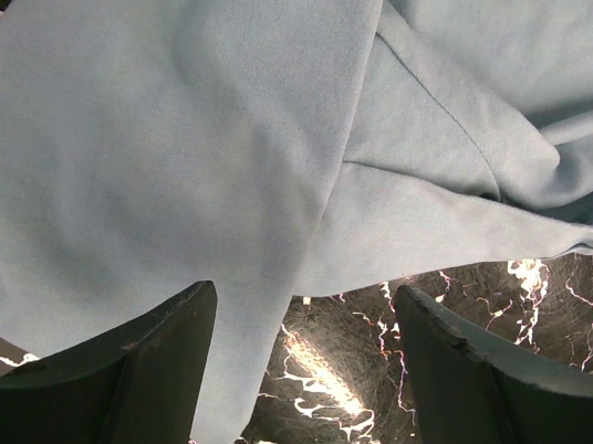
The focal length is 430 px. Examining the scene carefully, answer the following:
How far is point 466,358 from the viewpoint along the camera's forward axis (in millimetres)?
83

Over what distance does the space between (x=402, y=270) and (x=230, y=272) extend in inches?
3.43

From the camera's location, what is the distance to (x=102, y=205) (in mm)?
174

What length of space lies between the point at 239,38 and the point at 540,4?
14.9 centimetres

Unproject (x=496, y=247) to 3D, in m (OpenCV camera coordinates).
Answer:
(0.100, 0.013, 0.213)

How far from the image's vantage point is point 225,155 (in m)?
0.161

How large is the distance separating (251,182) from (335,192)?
3.4 centimetres

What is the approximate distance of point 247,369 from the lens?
0.670 feet

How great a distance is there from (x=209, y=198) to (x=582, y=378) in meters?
0.133

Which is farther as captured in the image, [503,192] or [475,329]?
[503,192]

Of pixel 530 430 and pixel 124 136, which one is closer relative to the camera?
pixel 530 430

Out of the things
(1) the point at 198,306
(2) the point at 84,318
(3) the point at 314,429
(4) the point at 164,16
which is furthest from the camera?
(3) the point at 314,429

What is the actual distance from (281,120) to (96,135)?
70mm

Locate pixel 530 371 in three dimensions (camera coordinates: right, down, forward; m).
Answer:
(0.041, 0.026, 0.073)

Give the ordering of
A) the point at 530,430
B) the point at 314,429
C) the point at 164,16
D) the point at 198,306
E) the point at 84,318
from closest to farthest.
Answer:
the point at 530,430 → the point at 198,306 → the point at 164,16 → the point at 84,318 → the point at 314,429

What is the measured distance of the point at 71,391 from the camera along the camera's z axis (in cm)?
6.1

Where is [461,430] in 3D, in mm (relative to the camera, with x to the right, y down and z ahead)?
(34, 43, 86)

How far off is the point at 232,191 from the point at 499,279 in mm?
200

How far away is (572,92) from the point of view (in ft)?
0.742

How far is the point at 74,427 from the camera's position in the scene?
0.062 meters

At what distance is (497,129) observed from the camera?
7.03 inches

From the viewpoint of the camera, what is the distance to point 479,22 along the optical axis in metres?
0.194

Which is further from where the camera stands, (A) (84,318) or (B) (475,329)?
(A) (84,318)
